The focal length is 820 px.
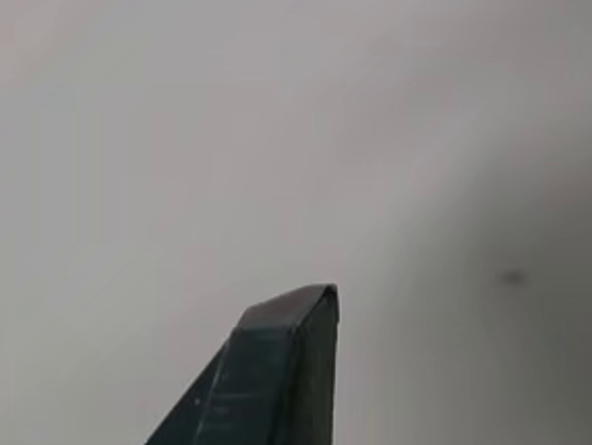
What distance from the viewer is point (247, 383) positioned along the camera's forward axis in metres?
0.075

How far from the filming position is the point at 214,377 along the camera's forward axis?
7.6cm

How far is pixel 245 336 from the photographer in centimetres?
8.2

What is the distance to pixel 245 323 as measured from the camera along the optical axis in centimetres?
8.6

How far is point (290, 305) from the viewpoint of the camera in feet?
0.310

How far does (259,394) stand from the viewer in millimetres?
73
